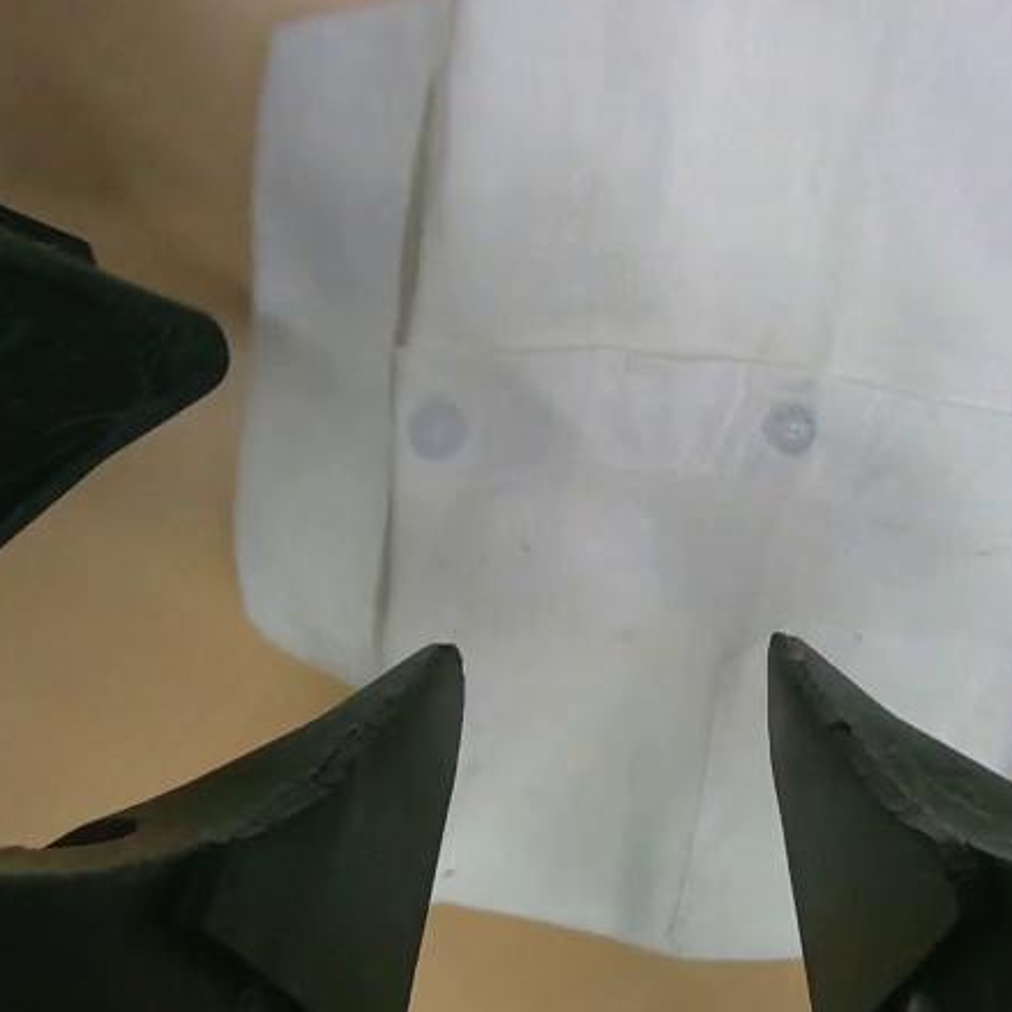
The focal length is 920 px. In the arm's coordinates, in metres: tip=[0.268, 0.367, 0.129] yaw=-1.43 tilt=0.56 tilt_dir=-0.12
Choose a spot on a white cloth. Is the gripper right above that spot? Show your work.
White cloth: pixel (704, 319)
Going straight down, the gripper lands at: (567, 505)
Gap right in the picture ≈ 0.033 m
Gap up in the picture ≈ 0.047 m
Picture right, in the arm's axes = (cos(yaw), sin(yaw)) = (cos(-1.43), sin(-1.43)) = (0.140, -0.990)
Picture up, in the arm's axes = (-sin(yaw), cos(yaw)) = (0.990, 0.140)
Move = gap right · picture right + gap up · picture up = 0.033 · (0.140, -0.990) + 0.047 · (0.990, 0.140) = (0.051, -0.026) m
Target = tip + move = (0.268, 0.367) + (0.051, -0.026) = (0.319, 0.341) m
Distance to move = √(0.051² + (-0.026)²) = 0.057 m
Lined up (within 0.02 m)? 0.057 ≥ 0.02, so no
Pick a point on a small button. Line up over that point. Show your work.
Small button: pixel (439, 427)
Going straight down, the gripper lands at: (567, 505)
Gap right in the picture ≈ -0.030 m
Gap up in the picture ≈ 0.021 m
Picture right, in the arm's axes = (cos(yaw), sin(yaw)) = (cos(-1.43), sin(-1.43)) = (0.140, -0.990)
Picture up, in the arm's axes = (-sin(yaw), cos(yaw)) = (0.990, 0.140)
Move = gap right · picture right + gap up · picture up = -0.030 · (0.140, -0.990) + 0.021 · (0.990, 0.140) = (0.017, 0.033) m
Target = tip + move = (0.268, 0.367) + (0.017, 0.033) = (0.285, 0.400) m
Distance to move = √(0.017² + 0.033²) = 0.037 m
Already lined up (within 0.02 m)? 0.037 ≥ 0.02, so no
